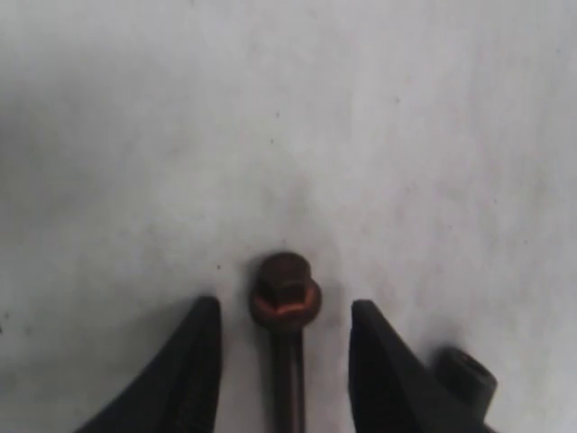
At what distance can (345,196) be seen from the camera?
0.124m

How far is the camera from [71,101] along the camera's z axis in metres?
0.097

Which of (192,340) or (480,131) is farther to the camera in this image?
(480,131)

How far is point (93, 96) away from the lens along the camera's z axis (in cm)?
9.8

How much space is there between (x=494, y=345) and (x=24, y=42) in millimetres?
164

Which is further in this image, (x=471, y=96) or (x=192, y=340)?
(x=471, y=96)

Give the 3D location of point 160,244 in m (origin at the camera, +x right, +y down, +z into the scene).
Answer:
(-0.035, 0.012, 0.111)

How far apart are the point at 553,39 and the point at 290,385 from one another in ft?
0.409

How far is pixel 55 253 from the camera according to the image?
0.104 meters

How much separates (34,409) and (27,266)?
0.038m

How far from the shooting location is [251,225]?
0.116m

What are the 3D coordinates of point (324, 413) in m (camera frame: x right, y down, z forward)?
(0.007, 0.067, 0.138)

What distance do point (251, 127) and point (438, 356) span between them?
100mm

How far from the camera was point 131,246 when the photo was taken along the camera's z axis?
10.9 cm

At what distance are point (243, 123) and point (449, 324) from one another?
0.316ft

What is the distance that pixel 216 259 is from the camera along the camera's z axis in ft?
0.380

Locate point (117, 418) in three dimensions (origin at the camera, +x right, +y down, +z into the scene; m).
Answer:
(-0.030, 0.036, 0.073)

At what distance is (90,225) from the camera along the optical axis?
4.12 inches

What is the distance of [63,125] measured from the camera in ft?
0.320

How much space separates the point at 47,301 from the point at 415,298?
4.06 inches
